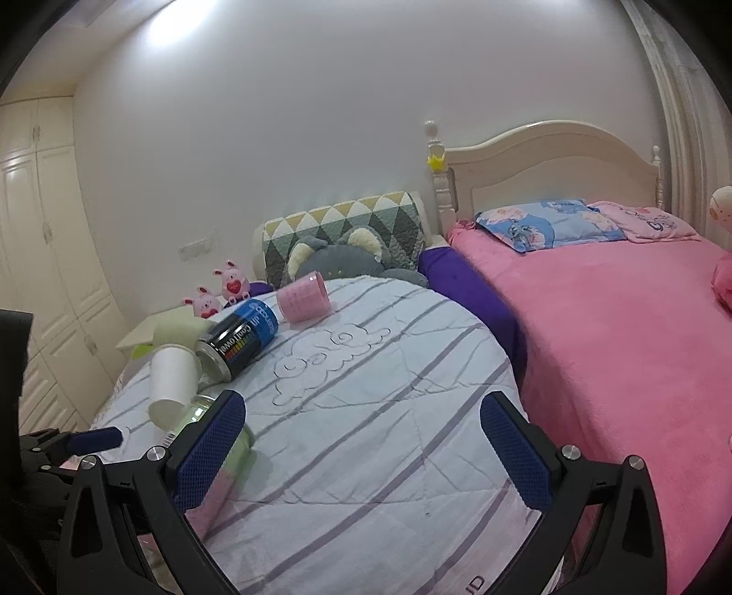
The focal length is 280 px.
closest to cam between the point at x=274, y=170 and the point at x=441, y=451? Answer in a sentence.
Of the two, the point at x=274, y=170 and the point at x=441, y=451, the one nearest the camera is the point at x=441, y=451.
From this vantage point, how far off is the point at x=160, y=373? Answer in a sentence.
The point at x=160, y=373 is at a depth of 25.2 centimetres.
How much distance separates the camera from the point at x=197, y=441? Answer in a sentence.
The camera is separated from the point at x=197, y=441 by 7.3 centimetres.
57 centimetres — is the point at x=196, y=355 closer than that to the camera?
Yes.
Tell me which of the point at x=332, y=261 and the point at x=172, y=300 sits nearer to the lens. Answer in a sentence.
Checking the point at x=332, y=261 against the point at x=172, y=300, the one with less depth is the point at x=332, y=261.
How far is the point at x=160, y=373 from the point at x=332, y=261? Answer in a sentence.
Measured point to point, the point at x=160, y=373 and the point at x=332, y=261 are 78.4 centimetres apart.
